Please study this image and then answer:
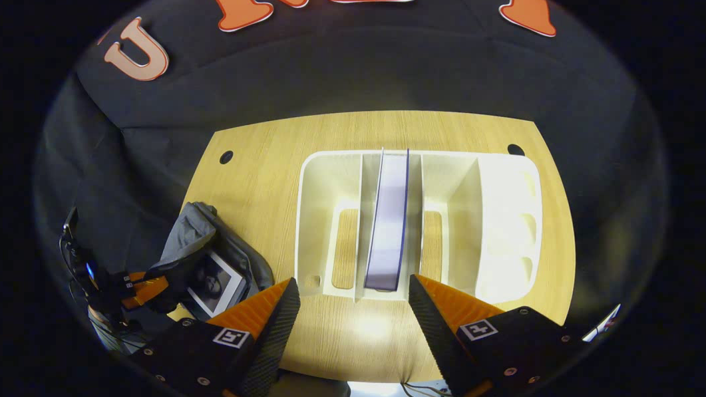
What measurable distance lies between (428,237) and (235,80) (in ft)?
2.033

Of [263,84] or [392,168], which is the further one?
[263,84]

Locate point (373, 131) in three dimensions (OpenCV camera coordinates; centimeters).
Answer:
(5.5, -19.9, 53.2)

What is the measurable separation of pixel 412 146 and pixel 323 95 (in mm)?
284

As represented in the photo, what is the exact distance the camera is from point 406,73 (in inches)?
15.04

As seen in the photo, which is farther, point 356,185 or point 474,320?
point 356,185

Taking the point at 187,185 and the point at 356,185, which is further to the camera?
the point at 187,185

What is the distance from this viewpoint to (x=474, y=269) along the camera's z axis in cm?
23.0

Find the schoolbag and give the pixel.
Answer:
(193,237)

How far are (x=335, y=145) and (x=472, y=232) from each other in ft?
1.329

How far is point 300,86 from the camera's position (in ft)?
1.545

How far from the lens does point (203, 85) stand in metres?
0.401

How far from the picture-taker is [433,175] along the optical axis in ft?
1.042

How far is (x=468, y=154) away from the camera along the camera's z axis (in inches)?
10.13

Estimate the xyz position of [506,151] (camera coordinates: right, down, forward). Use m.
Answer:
(0.394, -0.135, 0.431)

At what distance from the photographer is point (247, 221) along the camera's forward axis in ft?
1.587

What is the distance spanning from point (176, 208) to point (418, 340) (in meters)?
1.205

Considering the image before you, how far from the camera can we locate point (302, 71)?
1.343 feet
